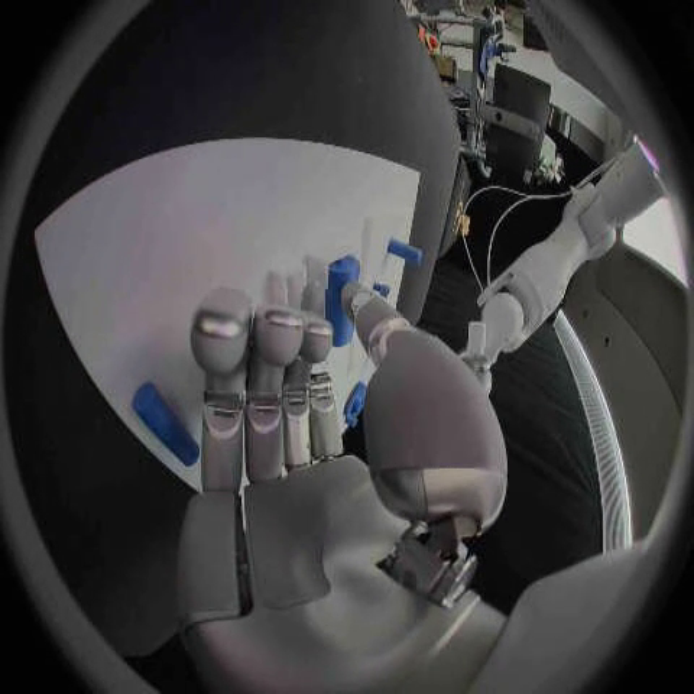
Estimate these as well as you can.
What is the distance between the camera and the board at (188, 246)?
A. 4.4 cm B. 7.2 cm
B.
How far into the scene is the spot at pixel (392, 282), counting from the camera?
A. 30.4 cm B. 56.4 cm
A.
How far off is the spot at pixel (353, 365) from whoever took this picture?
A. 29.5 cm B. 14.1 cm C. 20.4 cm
A.
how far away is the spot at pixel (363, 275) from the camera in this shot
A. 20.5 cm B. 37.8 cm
A.
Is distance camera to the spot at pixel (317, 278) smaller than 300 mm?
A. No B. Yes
B.
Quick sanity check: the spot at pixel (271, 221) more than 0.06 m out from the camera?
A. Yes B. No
A.
